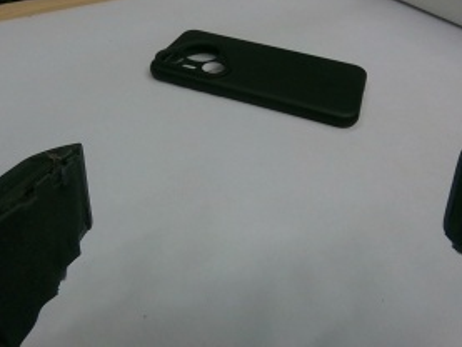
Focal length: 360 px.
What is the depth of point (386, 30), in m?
0.37
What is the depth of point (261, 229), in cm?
18.9
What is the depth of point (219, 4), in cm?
39.8
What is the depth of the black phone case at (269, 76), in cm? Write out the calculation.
Actual span ≈ 15.9 cm
Edge pixels: (163, 50), (360, 99)
Apparent span = √((360 - 163)² + (99 - 50)²) = 203 px
Distance = focal length · actual span / apparent span = 360 · 15.9 / 203 = 28.2 cm
